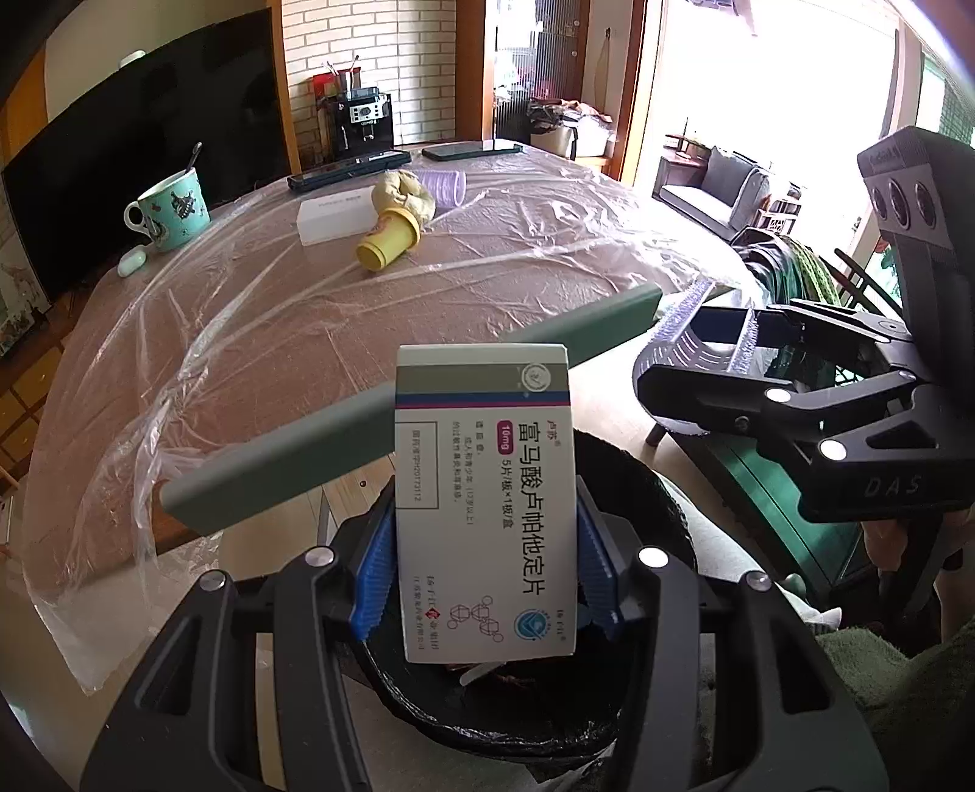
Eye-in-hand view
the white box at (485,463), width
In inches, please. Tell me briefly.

The white box at (485,463) measures 1.9 inches across.

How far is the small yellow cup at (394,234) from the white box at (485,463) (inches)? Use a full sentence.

The Euclidean distance from the small yellow cup at (394,234) to the white box at (485,463) measures 7.8 inches.

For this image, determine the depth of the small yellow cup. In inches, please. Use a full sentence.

The picture puts the small yellow cup at a depth of 9.3 inches.

